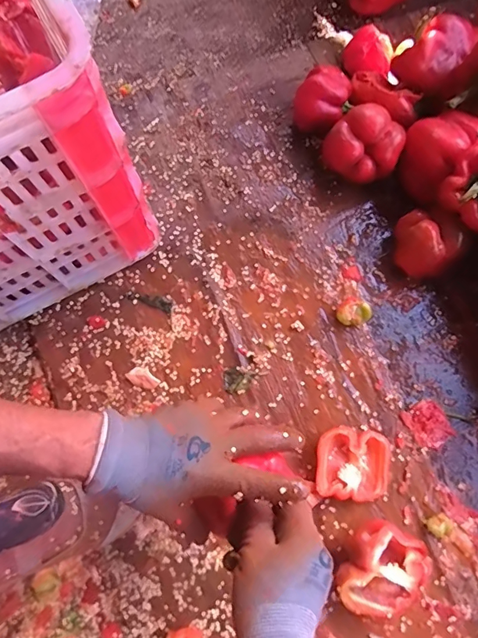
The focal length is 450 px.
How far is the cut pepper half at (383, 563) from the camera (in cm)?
48.4
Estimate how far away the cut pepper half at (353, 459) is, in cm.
51.4
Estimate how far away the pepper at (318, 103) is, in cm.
60.9
